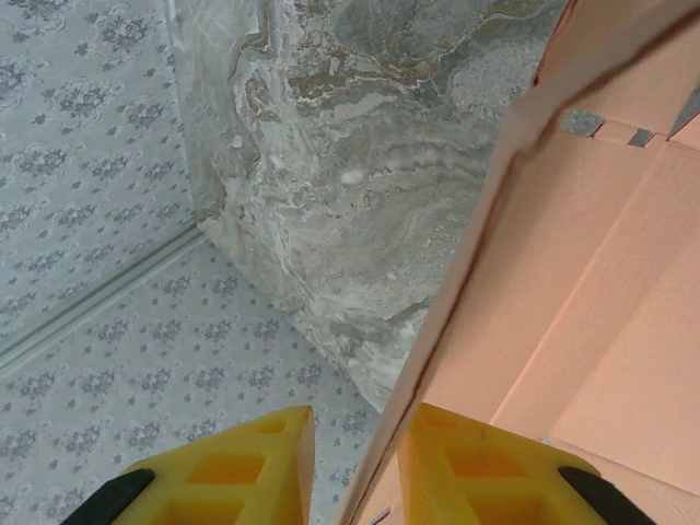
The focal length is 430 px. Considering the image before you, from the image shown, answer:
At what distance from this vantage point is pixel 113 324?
0.735 meters

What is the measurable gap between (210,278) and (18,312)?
0.296 metres

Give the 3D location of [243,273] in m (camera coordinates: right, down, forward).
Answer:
(-0.196, 0.020, 0.774)

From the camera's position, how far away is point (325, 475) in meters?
0.711

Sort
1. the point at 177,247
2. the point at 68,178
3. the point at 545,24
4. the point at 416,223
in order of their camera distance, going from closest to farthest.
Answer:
the point at 545,24 < the point at 416,223 < the point at 68,178 < the point at 177,247

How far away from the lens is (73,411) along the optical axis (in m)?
0.666

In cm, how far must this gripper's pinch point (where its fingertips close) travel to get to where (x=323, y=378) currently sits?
71.1

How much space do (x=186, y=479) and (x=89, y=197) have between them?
2.041 ft

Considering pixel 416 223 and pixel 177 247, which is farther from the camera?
pixel 177 247

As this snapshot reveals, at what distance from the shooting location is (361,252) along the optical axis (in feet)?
1.476

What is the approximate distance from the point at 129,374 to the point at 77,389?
0.256 ft

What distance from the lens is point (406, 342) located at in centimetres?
50.6

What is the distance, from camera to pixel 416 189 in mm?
336

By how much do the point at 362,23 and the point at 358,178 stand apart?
13.0cm

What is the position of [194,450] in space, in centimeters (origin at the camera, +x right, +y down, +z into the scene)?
(-2.6, 3.1, 7.1)

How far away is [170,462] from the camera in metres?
0.067

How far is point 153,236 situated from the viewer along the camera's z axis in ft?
2.522

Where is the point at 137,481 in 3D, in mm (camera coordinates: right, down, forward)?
(-31, 32, 61)

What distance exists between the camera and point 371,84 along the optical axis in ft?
0.988

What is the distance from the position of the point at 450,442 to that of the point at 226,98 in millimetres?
449

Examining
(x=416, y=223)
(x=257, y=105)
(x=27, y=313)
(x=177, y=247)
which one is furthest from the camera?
(x=177, y=247)

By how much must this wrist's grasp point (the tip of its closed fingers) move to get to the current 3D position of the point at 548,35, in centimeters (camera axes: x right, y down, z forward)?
(9.4, -14.6, 11.1)

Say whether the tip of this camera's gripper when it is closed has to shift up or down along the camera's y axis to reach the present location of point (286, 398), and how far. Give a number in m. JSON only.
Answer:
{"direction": "down", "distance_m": 0.202}

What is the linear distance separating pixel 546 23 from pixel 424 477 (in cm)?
21.9

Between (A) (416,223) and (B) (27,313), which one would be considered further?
(B) (27,313)

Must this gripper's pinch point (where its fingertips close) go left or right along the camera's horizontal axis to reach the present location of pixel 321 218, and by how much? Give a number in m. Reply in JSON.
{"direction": "left", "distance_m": 0.034}
